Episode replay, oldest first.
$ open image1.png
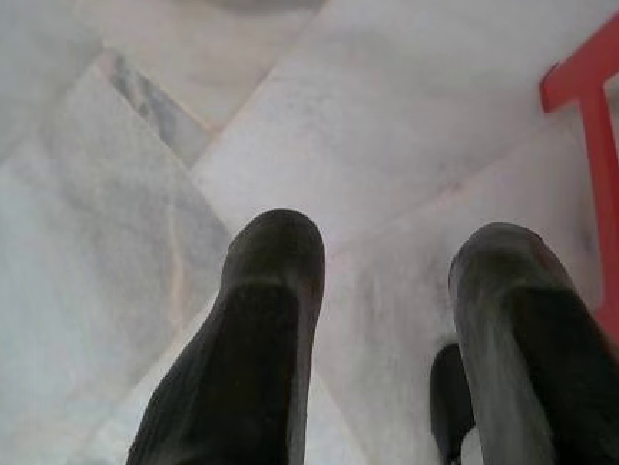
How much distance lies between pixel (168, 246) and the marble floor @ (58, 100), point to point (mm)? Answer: 243
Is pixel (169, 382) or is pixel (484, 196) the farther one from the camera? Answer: pixel (484, 196)
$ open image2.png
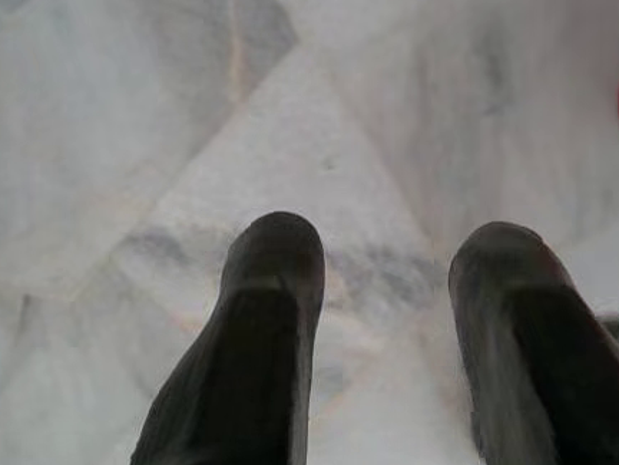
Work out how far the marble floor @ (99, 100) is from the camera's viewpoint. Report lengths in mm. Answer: 750
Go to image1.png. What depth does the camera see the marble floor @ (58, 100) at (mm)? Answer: 750
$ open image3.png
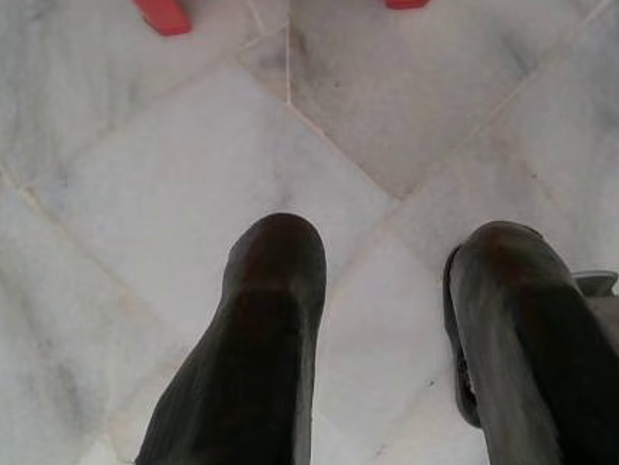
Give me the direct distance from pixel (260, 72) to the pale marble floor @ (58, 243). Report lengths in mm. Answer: 319
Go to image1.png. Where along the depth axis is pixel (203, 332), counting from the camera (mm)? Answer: 74
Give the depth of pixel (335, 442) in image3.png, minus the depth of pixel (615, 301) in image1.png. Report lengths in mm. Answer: 148
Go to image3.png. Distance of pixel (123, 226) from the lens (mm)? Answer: 699
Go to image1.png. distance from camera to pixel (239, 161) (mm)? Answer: 698
